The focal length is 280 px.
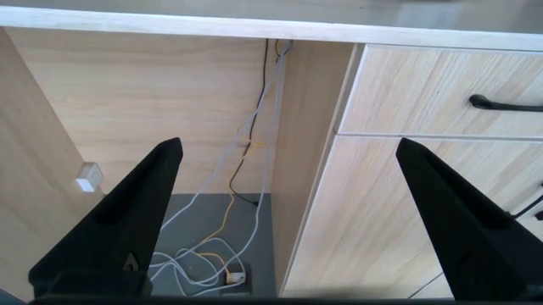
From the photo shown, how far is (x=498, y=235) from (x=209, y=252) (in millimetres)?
1148

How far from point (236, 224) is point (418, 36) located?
1038 millimetres

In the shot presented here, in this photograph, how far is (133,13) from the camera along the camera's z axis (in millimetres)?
266

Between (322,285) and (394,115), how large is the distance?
2.101 ft

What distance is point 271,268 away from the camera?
3.637 ft

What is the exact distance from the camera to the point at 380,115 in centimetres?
38.7

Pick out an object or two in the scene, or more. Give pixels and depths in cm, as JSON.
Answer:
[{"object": "cupboard fronts", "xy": [424, 93], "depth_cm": 36.0}]

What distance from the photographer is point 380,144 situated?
17.12 inches

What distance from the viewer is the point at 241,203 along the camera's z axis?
1.262 meters

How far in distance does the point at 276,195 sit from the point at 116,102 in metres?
0.643

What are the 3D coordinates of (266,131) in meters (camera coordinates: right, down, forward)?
(-0.014, -0.114, 1.028)

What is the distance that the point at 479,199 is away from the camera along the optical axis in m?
0.091

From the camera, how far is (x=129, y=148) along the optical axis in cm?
108.2

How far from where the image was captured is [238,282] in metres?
1.066

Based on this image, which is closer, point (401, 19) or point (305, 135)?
point (401, 19)

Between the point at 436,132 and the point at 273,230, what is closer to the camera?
the point at 436,132

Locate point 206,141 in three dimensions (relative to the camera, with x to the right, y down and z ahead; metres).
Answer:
(-0.244, -0.082, 1.062)

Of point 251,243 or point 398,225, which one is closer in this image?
point 398,225
